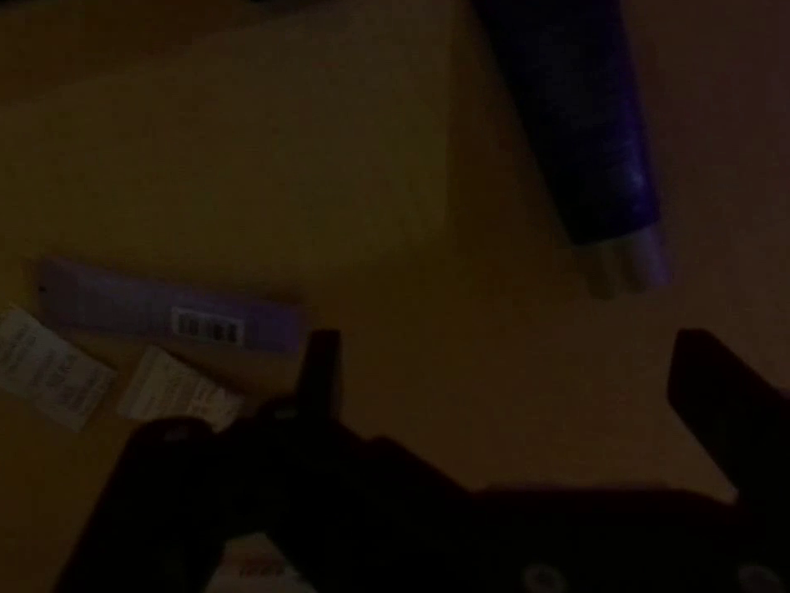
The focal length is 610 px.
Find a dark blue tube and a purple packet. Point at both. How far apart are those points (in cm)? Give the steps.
Dark blue tube: at (576, 117), depth ≈ 20.1 cm
Purple packet: at (168, 306), depth ≈ 22.8 cm
Offset in the image plane ≈ 15.8 cm
Depth offset = 22.8 - 20.1 = 2.7 cm
Distance = √(offset in the image plane² + depth offset²) = √(15.8² + 2.7²) = 16.0 cm
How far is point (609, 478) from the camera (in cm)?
26.9
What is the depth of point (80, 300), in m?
0.236
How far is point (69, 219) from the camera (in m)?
0.234
